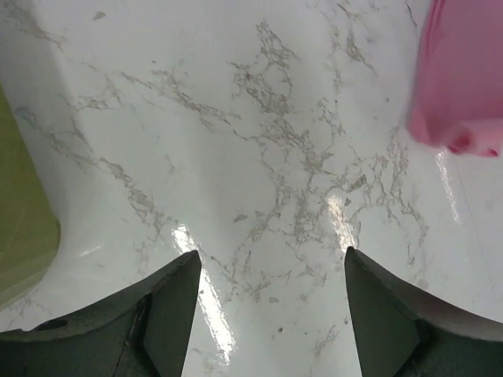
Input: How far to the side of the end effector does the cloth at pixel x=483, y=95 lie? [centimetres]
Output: 22.9 centimetres to the right
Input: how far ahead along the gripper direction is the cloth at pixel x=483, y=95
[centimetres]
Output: around 25.6 centimetres
